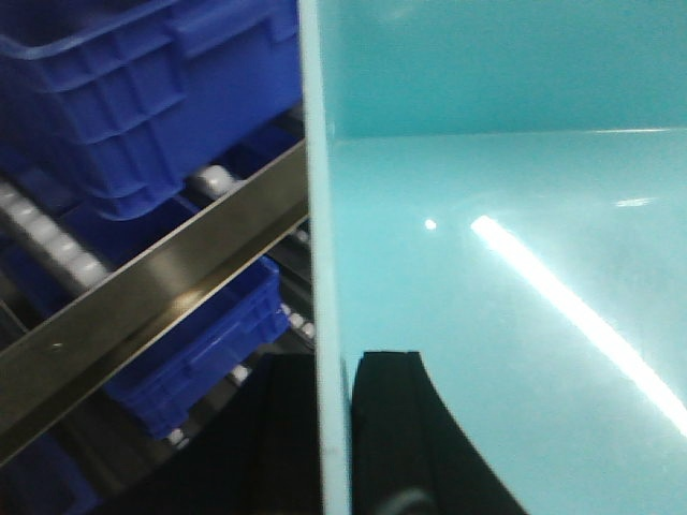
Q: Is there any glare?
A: Yes, a bright streak of light reflects off the nearest bin.
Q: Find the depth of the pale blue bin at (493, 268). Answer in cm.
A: 20.6 centimeters
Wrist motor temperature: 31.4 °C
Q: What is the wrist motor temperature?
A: The wrist motor temperature is 31.4 °C.
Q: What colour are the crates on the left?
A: The crates on the left are deep blue.
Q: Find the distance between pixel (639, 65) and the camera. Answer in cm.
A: 22.4 centimeters
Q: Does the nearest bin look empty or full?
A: Empty where visible
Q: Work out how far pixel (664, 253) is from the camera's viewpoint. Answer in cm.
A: 21.0 centimeters
